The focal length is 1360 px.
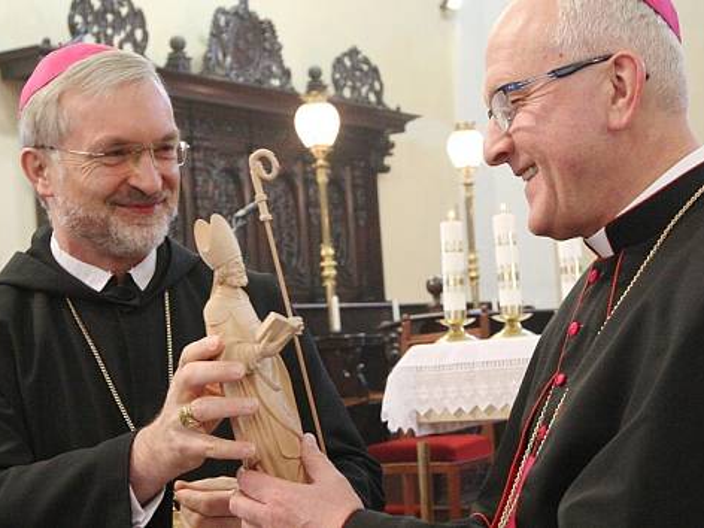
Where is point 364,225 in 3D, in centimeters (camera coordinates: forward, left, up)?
(1248, -12, 35)

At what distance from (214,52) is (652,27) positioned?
8318 millimetres

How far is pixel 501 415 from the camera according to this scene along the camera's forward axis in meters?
6.23

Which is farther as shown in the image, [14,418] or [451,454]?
[451,454]

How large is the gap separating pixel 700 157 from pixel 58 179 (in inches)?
58.8

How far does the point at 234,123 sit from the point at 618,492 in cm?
887

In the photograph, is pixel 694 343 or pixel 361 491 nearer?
pixel 694 343

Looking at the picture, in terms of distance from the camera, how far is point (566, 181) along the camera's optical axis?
2503mm

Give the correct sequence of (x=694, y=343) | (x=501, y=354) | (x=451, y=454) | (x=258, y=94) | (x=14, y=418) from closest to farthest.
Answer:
(x=694, y=343) < (x=14, y=418) < (x=501, y=354) < (x=451, y=454) < (x=258, y=94)

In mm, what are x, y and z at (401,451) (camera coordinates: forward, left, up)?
(8412, -310, -1162)

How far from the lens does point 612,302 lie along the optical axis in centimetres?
266

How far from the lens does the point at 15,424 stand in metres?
3.03

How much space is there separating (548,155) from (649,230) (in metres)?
0.24

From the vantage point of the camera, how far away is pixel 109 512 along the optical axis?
2800 mm

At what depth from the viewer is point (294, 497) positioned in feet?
8.26

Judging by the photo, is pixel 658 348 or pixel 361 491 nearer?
pixel 658 348

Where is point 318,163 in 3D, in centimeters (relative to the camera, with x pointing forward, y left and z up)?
(984, 24, 73)

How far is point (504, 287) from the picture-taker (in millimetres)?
6753

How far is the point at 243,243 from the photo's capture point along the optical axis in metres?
10.8

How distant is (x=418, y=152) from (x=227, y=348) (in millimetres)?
11040

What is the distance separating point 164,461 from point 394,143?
10.3 metres

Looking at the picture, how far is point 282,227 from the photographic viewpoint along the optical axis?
11332 millimetres

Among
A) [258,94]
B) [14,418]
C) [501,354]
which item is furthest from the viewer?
[258,94]
